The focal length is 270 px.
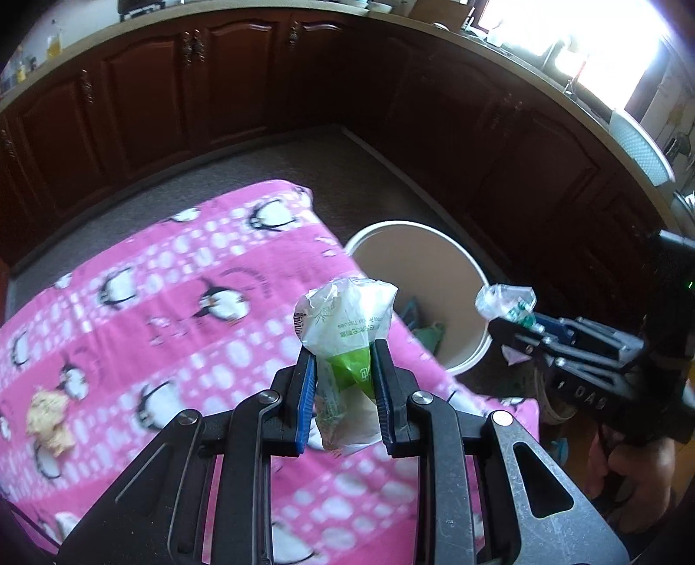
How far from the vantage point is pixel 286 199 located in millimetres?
308

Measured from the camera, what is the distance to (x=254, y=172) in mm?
1111

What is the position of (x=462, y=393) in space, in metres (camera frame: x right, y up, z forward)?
(0.108, -0.099, 0.213)

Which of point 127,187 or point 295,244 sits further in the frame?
point 127,187

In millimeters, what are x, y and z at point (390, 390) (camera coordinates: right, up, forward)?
(15, -34, 81)

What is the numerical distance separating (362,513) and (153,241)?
330 millimetres

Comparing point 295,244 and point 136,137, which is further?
point 136,137

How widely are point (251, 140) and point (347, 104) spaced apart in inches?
21.99

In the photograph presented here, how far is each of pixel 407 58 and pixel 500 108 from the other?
468mm

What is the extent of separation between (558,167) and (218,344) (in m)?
1.00

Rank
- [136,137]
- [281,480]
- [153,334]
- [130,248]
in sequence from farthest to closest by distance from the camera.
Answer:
1. [136,137]
2. [130,248]
3. [153,334]
4. [281,480]

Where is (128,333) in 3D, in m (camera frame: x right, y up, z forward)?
(-0.201, -0.046, 0.188)

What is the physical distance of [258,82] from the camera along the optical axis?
34.38 inches

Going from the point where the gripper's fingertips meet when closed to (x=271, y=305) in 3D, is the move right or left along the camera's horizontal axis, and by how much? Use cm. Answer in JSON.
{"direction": "left", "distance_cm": 6.5}

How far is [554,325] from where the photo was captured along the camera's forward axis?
0.15m

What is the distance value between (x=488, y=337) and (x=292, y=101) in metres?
1.29

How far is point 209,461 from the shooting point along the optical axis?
58mm

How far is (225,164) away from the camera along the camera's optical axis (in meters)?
1.10

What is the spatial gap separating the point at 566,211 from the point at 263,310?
3.178ft

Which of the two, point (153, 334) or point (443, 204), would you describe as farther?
point (443, 204)

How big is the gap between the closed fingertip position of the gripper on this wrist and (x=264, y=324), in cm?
11.7

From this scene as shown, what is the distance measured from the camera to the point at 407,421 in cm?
7.1

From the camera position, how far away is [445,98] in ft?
2.69

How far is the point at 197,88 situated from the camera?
72.4 centimetres

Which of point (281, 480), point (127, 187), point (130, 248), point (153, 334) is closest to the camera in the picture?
point (281, 480)

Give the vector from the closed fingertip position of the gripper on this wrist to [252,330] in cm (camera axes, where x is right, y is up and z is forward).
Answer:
(-7.9, -0.4, 9.0)

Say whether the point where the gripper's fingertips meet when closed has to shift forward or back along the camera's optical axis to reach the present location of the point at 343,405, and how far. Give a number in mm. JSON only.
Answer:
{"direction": "back", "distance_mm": 24}
